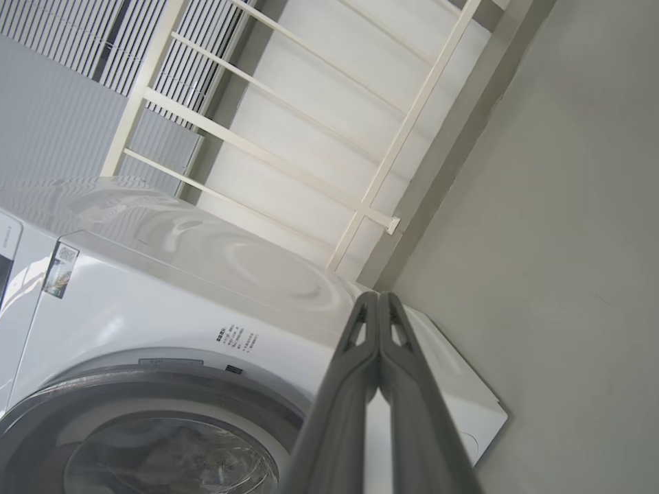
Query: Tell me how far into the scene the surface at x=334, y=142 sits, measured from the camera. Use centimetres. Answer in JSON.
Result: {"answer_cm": 117.0}
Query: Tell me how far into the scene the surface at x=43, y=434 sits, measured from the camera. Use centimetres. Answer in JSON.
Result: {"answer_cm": 42.3}
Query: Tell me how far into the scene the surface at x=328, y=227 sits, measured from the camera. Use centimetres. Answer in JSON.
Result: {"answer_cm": 124.6}
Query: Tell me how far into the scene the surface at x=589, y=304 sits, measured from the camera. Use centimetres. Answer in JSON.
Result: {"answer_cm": 48.0}
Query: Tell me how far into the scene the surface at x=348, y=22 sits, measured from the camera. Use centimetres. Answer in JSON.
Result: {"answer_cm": 107.1}
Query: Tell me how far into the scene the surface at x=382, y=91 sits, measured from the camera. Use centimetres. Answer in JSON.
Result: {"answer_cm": 112.6}
